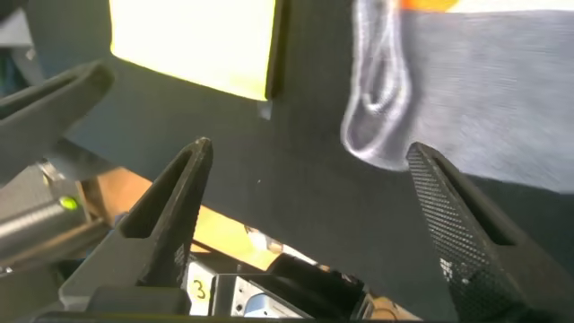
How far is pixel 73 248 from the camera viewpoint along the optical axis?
2.143 m

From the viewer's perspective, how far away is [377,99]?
0.832 ft

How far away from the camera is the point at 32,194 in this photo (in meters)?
2.310

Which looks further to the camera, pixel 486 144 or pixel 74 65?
pixel 74 65

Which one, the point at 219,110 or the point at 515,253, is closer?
the point at 515,253

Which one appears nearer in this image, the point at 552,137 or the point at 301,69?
the point at 552,137

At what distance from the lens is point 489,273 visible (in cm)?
7.7

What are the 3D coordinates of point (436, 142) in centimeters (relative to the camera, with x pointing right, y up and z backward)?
(12.5, 1.9, -24.0)

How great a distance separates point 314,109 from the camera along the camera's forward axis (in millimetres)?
298

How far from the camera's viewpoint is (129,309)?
6.0 cm

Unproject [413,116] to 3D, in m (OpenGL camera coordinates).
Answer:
(0.107, 0.041, -0.242)

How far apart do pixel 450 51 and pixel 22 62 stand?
1.346 metres

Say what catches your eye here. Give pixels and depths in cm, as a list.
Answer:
- grey towel (484, 99): 21.2 cm

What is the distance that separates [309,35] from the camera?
0.275 metres

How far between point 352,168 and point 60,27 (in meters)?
0.560

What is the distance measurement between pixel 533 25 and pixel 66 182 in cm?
269.9

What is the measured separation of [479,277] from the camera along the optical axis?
0.082 metres

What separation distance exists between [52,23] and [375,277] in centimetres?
66.7
